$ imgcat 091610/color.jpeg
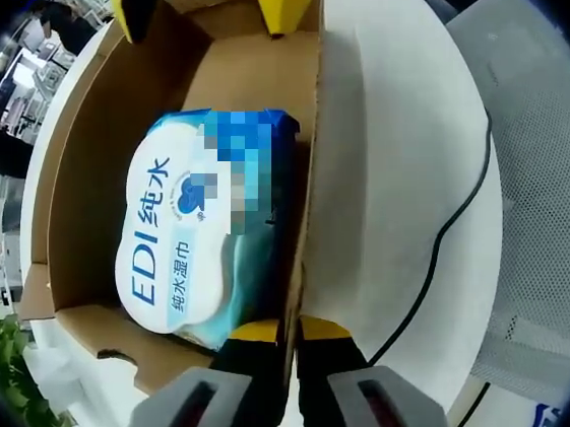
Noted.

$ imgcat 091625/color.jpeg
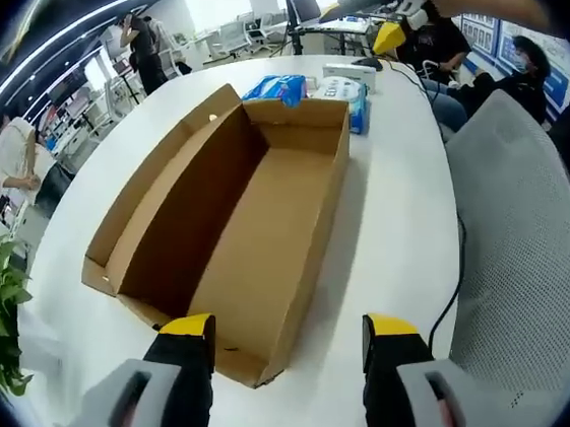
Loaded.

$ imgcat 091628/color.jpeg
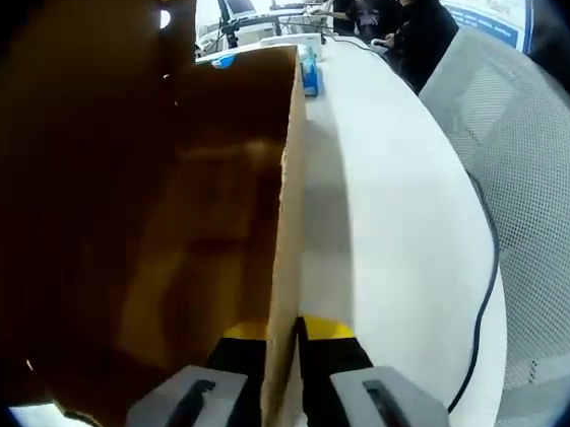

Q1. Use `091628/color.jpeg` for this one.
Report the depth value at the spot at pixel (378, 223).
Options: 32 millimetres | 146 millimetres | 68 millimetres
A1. 146 millimetres

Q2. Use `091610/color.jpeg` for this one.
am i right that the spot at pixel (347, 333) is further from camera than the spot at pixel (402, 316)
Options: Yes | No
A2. No

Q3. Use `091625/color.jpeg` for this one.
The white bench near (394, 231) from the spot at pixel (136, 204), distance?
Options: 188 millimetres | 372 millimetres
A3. 372 millimetres

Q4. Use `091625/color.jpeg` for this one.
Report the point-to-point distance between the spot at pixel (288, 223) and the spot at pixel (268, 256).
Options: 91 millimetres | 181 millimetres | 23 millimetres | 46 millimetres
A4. 46 millimetres

